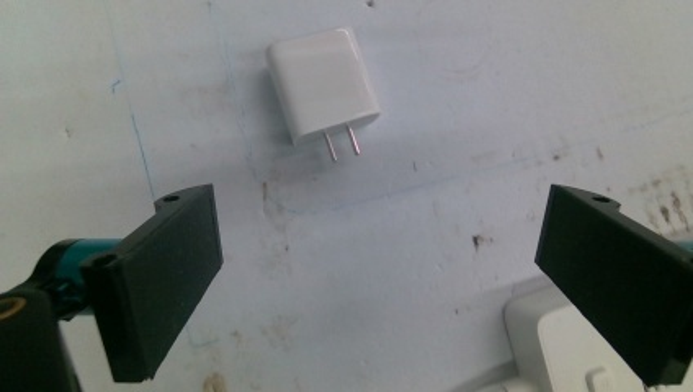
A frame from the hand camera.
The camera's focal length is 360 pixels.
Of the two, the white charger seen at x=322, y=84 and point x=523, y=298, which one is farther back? point x=523, y=298
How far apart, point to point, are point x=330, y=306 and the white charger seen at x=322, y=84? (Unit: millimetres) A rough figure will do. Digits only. 118
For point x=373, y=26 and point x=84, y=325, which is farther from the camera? point x=373, y=26
